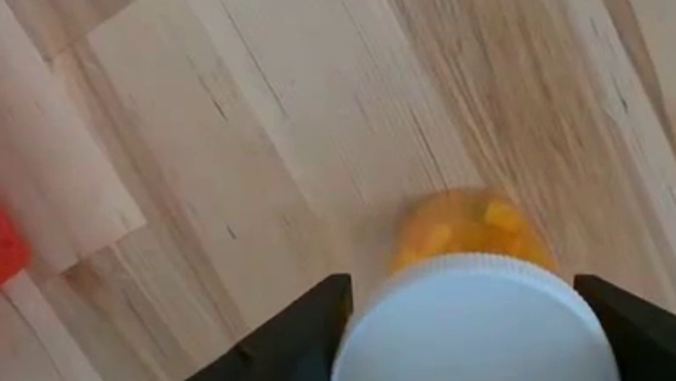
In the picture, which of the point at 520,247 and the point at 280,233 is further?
the point at 280,233

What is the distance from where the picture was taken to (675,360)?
65mm

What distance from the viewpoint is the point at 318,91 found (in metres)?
0.145

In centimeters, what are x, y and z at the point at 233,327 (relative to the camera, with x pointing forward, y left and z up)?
(16.8, 2.9, -4.0)

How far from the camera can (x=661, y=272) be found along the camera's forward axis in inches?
5.28

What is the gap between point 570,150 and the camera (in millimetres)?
133

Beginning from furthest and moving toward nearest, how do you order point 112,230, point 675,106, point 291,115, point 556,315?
point 112,230, point 291,115, point 675,106, point 556,315

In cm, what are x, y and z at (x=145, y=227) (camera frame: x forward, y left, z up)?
(16.7, 5.3, -1.0)

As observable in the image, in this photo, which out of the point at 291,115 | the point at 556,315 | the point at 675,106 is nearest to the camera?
the point at 556,315

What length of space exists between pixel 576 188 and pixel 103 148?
127 mm

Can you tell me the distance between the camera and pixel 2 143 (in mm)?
171

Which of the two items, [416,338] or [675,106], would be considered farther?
[675,106]

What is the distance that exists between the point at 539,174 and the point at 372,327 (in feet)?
0.243

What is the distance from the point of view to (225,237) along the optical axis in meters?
0.162

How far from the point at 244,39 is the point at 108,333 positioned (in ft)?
0.321

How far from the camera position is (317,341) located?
0.079m

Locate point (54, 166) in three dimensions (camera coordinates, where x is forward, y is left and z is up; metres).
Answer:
(0.169, 0.078, 0.007)

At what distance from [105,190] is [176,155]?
2.5cm

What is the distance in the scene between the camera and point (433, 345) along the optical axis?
0.082 meters

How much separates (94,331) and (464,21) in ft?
0.459

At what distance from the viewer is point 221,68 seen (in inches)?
5.91

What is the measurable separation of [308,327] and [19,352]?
14.4 cm

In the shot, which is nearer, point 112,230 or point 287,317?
point 287,317
